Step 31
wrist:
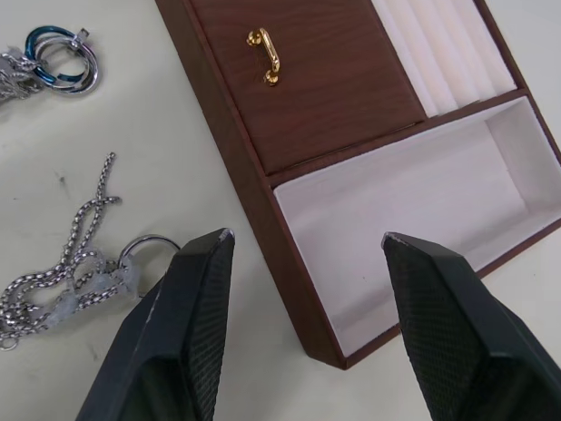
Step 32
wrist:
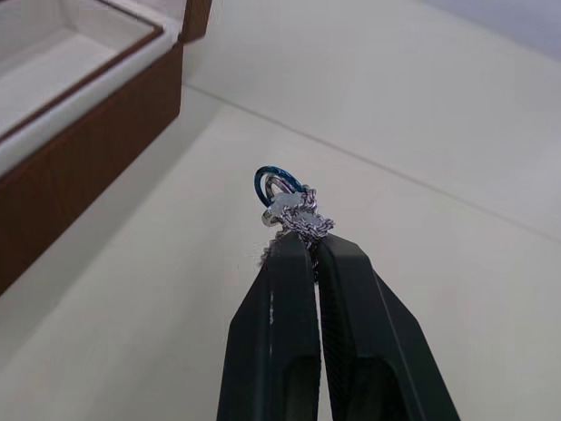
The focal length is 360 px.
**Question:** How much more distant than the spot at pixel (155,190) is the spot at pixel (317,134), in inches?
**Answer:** 2.6

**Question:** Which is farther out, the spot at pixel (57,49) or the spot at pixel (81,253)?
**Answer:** spot at pixel (57,49)

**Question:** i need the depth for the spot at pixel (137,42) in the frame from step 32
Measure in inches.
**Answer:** 7.0

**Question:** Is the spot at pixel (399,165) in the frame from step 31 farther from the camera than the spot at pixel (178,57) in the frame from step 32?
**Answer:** No.

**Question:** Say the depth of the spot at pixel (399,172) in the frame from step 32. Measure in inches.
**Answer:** 10.4

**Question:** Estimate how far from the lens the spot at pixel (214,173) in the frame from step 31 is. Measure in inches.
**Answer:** 5.5

